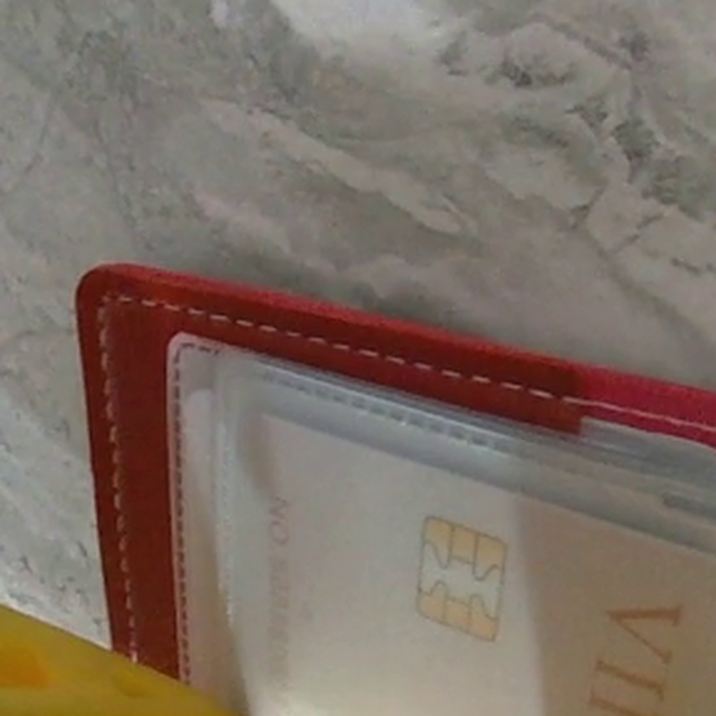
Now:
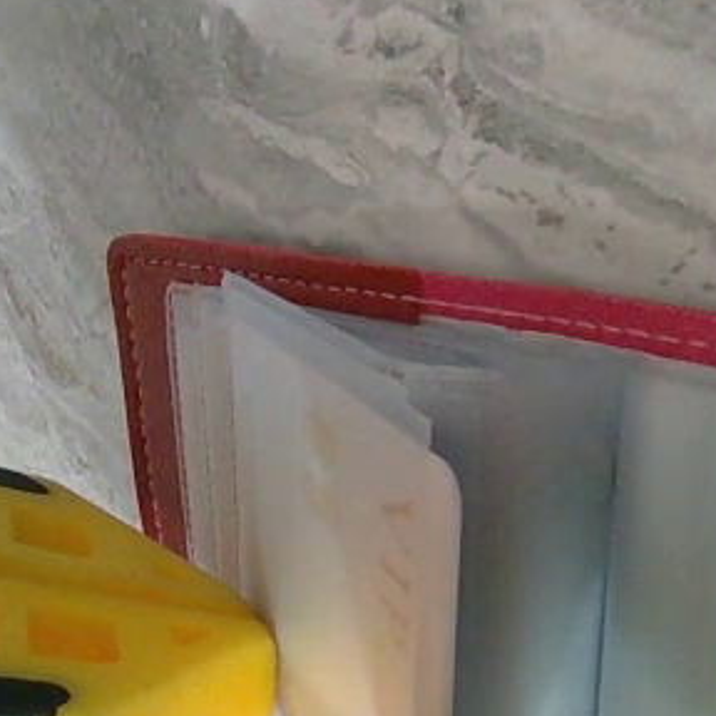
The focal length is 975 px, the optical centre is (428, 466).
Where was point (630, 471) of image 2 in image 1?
out of view
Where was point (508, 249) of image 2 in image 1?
[680, 329]
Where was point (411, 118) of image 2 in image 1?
[549, 162]
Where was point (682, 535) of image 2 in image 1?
out of view
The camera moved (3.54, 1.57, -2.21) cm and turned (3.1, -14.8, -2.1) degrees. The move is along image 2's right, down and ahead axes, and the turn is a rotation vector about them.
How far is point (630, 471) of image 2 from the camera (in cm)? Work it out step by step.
Match in image 1: out of view, so can't triangulate
Depth by eye ≈ 8.8 cm
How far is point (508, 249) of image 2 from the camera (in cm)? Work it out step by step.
Match in image 1: (680, 329)
Lens distortion: small
Corrected for the turn = (680, 329) rotated by (-3.1, 14.8, 2.1) degrees = (977, 386)
Shift in x = 977 - 508 = 469 px
Pixels from centre = 977 - 428 = 549 px
Depth = (focal length × move right - pixels from centre × move ahead) / shift = (975 × 3.54 - 549 × (-2.21)) / 469 = (3451.5 - (-1213.29)) / 469 = 4664.79 / 469 = 9.9 cm
